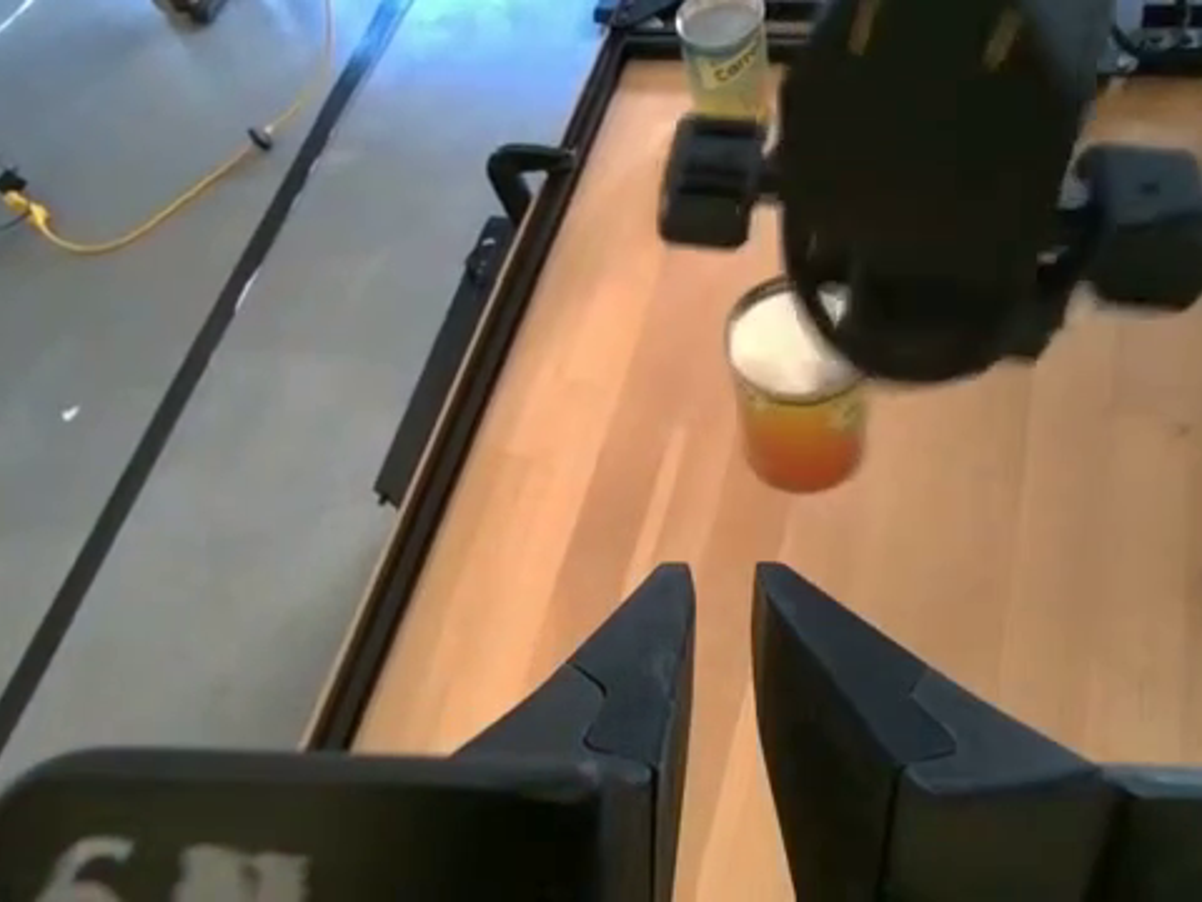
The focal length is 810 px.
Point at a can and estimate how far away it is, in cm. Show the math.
Position in the image: (732, 63)
Opposite edges: (684, 60), (767, 60)
Size in the image = 767 − 684 = 83 px
Physical size ≈ 6.5 cm
Depth = focal length × physical size / size in the image = 810 × 6.5 / 83 = 63.4 cm
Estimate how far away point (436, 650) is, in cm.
54.7
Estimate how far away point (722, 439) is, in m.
0.57
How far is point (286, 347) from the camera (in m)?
1.81
